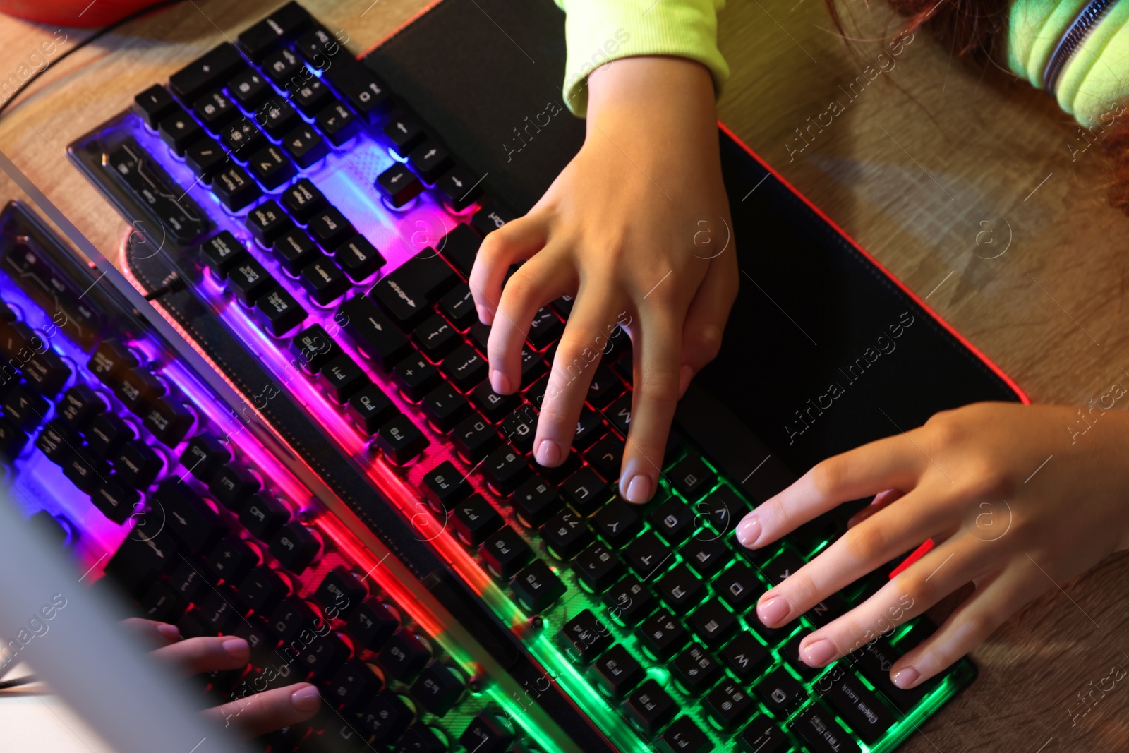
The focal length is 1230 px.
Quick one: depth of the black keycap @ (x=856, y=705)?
47.0 cm.
